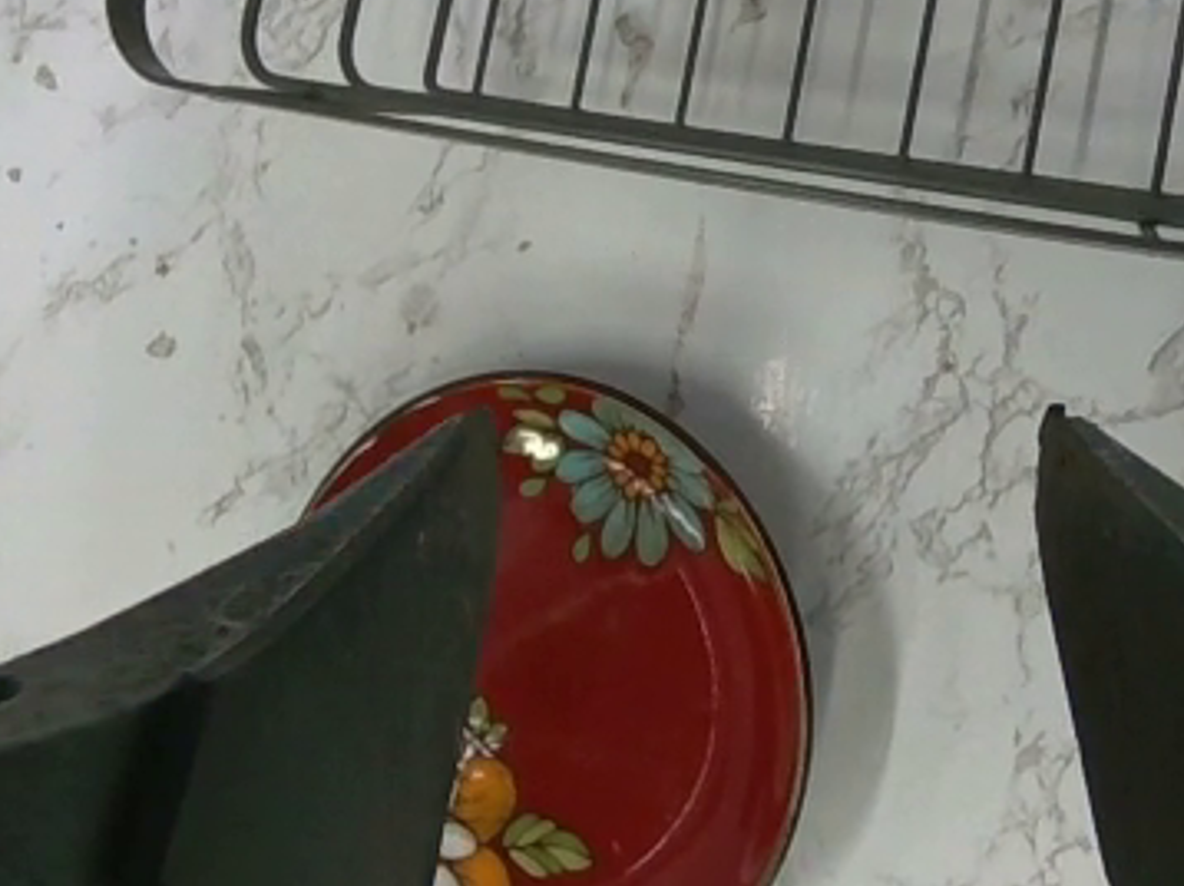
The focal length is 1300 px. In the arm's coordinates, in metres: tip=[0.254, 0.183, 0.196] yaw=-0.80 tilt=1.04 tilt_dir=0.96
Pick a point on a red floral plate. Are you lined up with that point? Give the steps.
Red floral plate: pixel (626, 695)
Where the gripper would land, going straight down: (999, 450)
Error right in the picture: about -0.094 m
Error up in the picture: about -0.061 m
Picture right, in the arm's axes = (cos(yaw), sin(yaw)) = (cos(-0.80), sin(-0.80)) = (0.697, -0.717)
Picture up, in the arm's axes = (-sin(yaw), cos(yaw)) = (0.717, 0.697)
Move = error right * picture right + error up * picture up = -0.094 * (0.697, -0.717) + (-0.061) * (0.717, 0.697) = (-0.109, 0.025) m
New position = tip + move = (0.254, 0.183) + (-0.109, 0.025) = (0.145, 0.208) m
Distance to move = sqrt((-0.109)^2 + 0.025^2) = 0.112 m
Lined up (within 0.02 m)? 0.112 >= 0.02, so no
